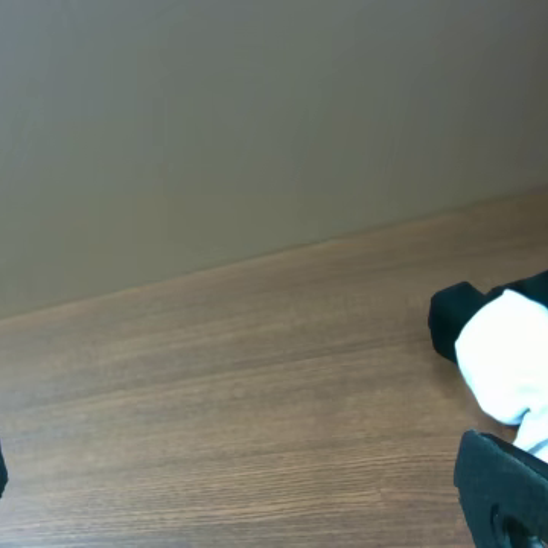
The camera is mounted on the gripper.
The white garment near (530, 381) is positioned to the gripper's right.
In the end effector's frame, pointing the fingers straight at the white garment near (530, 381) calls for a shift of 6.9 inches to the right and 4.2 inches down.
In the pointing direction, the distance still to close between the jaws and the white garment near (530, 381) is 6.5 inches.
